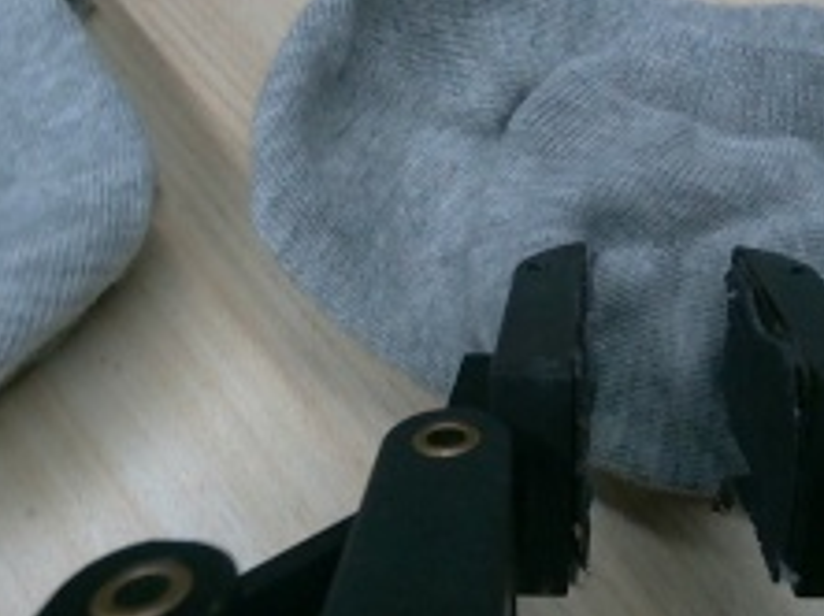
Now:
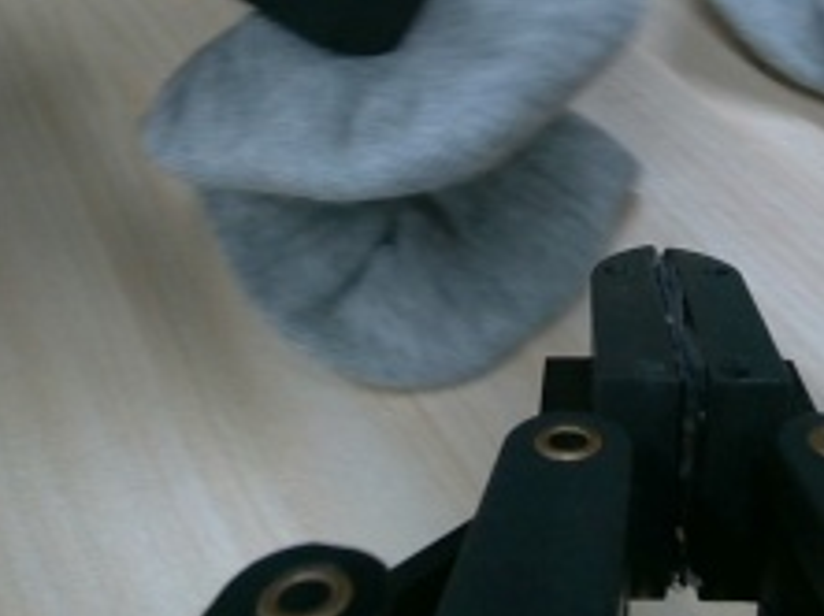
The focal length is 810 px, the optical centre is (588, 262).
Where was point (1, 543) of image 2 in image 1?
out of view
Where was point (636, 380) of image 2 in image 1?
on the gripper
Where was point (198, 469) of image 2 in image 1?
out of view
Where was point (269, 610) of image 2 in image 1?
on the gripper
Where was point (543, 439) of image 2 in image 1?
on the gripper
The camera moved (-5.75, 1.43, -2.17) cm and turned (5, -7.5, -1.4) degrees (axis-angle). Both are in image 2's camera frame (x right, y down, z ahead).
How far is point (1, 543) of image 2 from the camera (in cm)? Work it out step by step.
In image 1: out of view, so can't triangulate
Depth ≈ 13.2 cm
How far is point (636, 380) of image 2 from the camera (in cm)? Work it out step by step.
In image 1: it moves with the camera, so can't triangulate
Depth ≈ 7.1 cm
